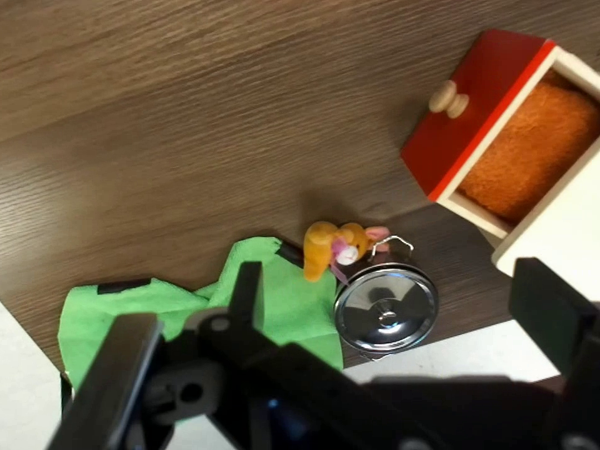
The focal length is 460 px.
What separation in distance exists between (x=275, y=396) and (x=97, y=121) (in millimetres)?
330

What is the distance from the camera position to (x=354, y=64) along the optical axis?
0.346 metres

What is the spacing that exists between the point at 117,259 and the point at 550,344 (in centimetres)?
37.3

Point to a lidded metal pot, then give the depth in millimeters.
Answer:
[387,309], 410 millimeters

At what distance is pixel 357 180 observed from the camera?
1.292 feet

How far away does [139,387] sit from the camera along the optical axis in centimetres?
9.1

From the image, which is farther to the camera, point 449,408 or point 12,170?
point 12,170

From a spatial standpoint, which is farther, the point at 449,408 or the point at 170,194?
the point at 170,194

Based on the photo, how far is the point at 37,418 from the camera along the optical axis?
0.588 m

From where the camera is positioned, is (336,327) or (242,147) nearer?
(242,147)

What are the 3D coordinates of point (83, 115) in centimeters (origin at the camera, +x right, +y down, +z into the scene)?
(-16.6, -8.4, 35.9)

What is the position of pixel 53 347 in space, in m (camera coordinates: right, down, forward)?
(-0.248, 0.124, 0.470)

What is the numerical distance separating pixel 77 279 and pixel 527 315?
0.398 m

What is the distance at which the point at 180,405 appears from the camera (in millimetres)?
108

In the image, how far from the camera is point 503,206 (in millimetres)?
320

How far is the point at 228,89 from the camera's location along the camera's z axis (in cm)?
35.2

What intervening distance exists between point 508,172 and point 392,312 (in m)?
0.165

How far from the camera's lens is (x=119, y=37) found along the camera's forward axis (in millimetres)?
333
